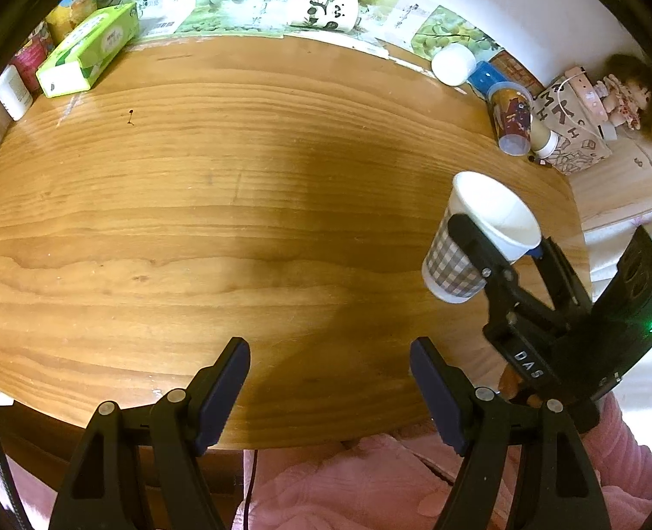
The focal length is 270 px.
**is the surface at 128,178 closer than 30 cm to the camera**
yes

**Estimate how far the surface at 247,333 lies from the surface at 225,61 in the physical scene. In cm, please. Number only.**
28

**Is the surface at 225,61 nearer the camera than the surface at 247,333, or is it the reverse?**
surface at 247,333

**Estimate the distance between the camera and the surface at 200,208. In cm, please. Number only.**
18

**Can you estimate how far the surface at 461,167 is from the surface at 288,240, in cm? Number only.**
23

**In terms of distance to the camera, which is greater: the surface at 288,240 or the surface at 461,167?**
surface at 461,167

